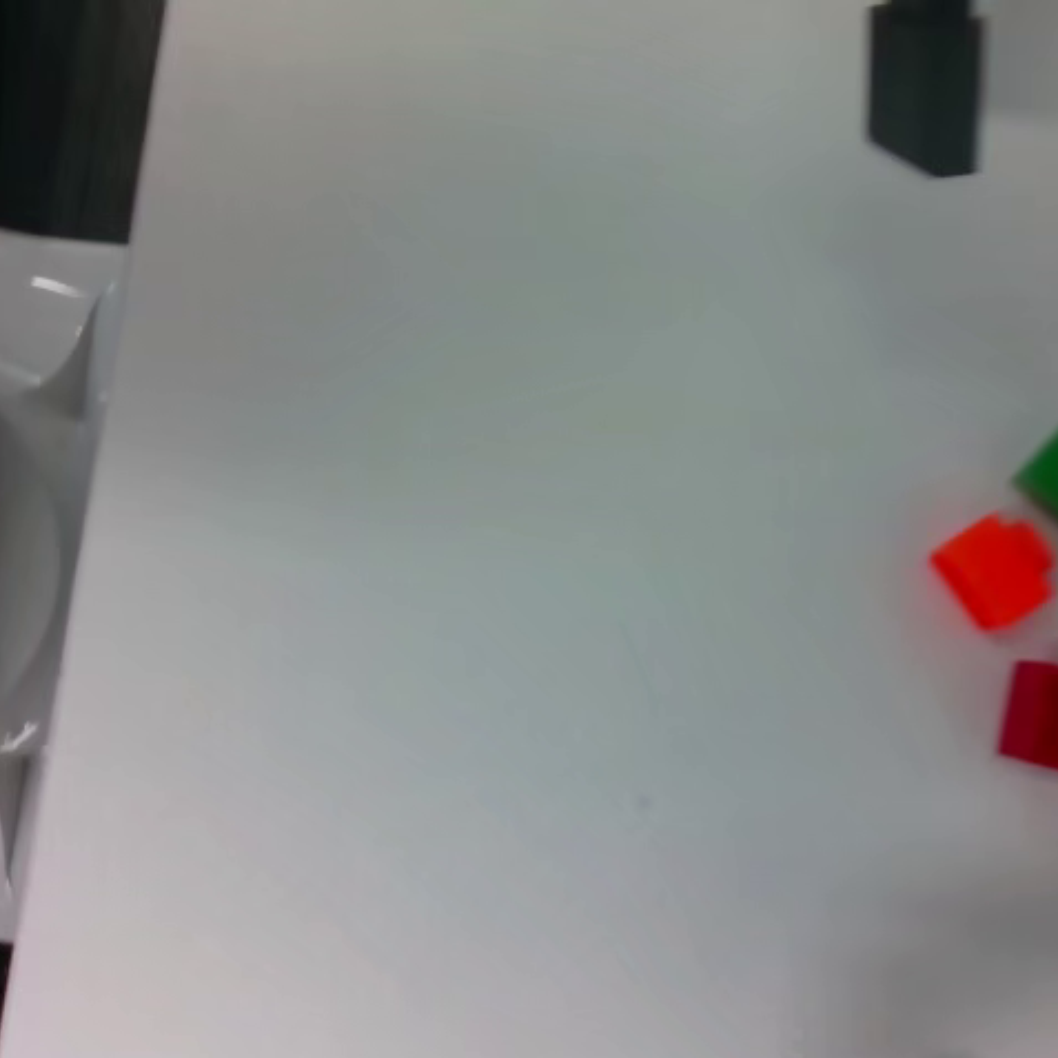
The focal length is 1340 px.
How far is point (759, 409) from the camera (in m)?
0.226
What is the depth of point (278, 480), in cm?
23.0
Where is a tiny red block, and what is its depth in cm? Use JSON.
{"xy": [994, 564], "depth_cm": 20.7}
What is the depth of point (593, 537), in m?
0.225
